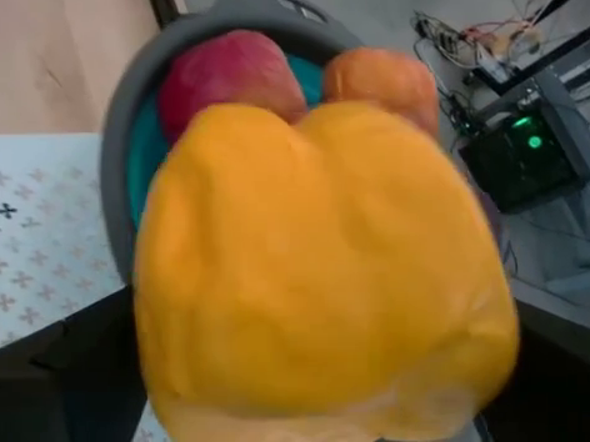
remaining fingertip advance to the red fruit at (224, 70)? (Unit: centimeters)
around 5.6 centimeters
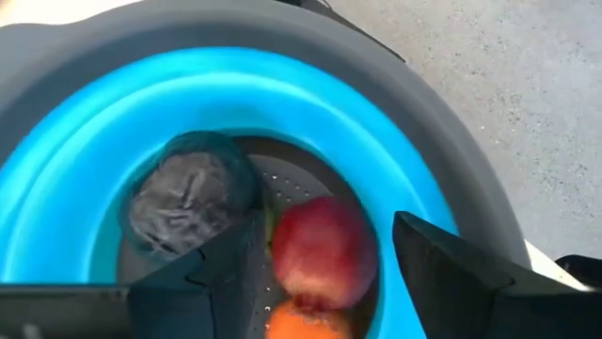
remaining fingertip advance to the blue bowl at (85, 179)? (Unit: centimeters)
around 2.7 centimeters
